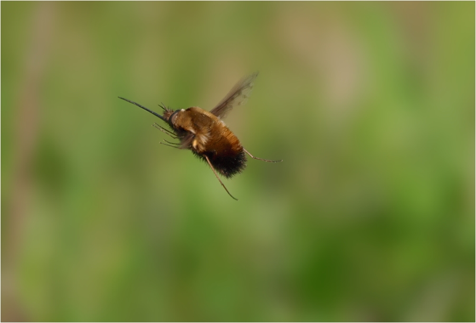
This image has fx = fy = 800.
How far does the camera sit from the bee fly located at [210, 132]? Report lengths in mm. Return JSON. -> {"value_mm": 91}
